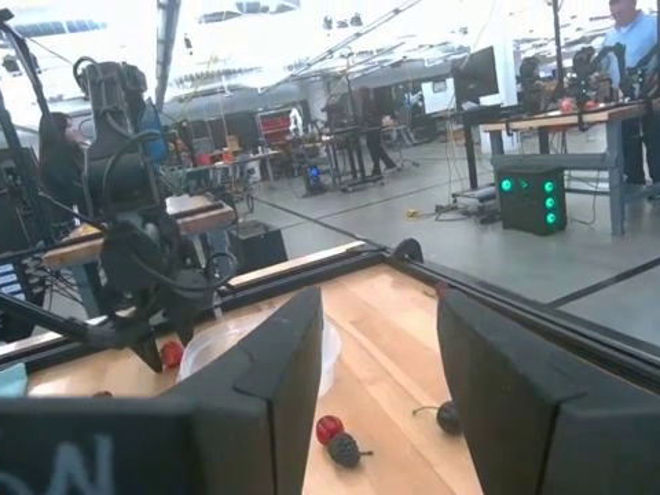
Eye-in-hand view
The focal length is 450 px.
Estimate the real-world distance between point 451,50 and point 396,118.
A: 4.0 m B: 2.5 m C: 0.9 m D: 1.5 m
C
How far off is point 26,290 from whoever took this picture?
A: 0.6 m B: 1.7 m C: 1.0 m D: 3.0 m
B
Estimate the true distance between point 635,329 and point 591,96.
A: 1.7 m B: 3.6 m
A
